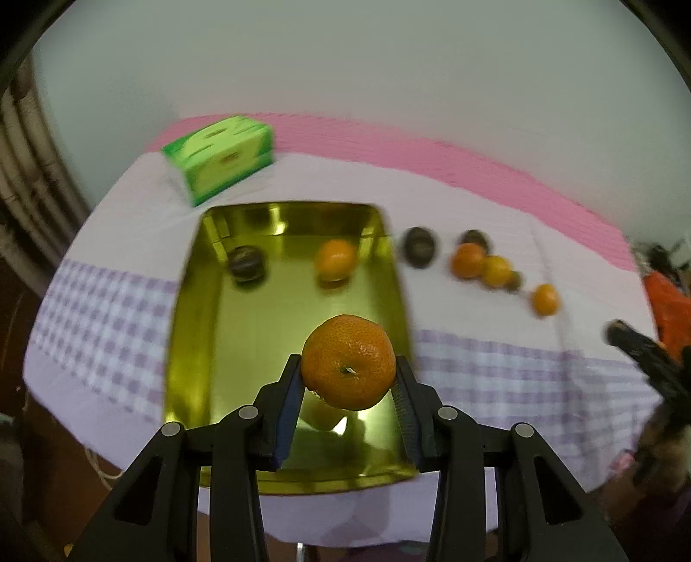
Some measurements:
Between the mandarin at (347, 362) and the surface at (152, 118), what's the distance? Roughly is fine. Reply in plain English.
Roughly 719 mm.
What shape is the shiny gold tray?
Rectangular with rounded corners
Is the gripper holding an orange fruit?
Yes, it is.
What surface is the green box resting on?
It is on a table covered with a white, pink and purple checked cloth.
